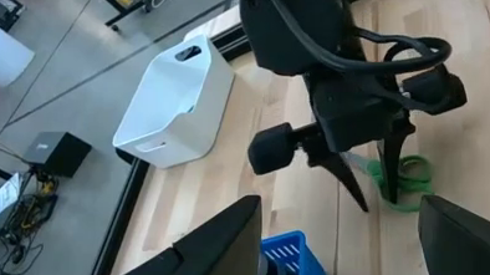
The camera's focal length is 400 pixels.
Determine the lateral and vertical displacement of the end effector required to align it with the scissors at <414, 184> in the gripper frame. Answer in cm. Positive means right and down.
(8.9, 10.9)

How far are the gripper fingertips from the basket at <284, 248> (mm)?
260

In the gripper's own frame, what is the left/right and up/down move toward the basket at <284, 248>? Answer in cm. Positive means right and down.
(-3.0, 15.5)

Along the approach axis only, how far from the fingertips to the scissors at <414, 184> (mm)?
238

